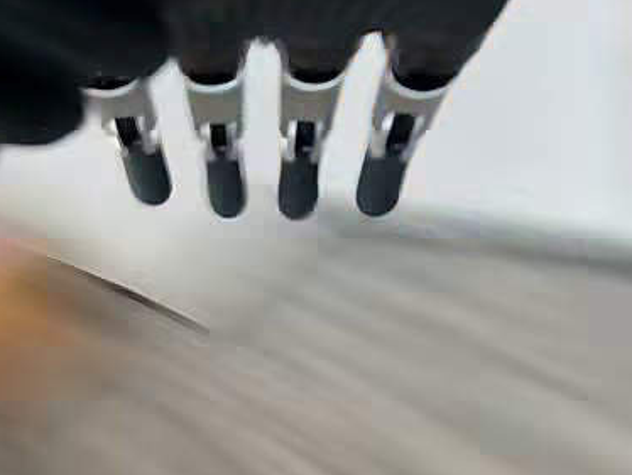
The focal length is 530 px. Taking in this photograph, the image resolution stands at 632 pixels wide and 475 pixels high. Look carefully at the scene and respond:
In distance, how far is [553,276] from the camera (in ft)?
1.303

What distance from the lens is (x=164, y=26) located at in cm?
6.3

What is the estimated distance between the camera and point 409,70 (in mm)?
97

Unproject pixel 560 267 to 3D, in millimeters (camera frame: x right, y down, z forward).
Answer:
(167, 23, 400)

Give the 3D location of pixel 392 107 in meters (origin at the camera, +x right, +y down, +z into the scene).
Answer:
(0.016, -0.029, 0.126)

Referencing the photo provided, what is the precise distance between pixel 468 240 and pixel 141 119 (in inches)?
14.21

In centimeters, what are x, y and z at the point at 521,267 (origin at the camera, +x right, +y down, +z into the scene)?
(14.5, 2.4, 41.0)

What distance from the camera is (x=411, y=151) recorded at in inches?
5.63

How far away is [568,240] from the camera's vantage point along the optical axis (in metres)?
0.409

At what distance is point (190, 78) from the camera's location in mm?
101

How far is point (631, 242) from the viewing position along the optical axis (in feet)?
1.272

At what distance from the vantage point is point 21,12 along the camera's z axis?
5.3 cm

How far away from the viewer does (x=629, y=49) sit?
15.56 inches
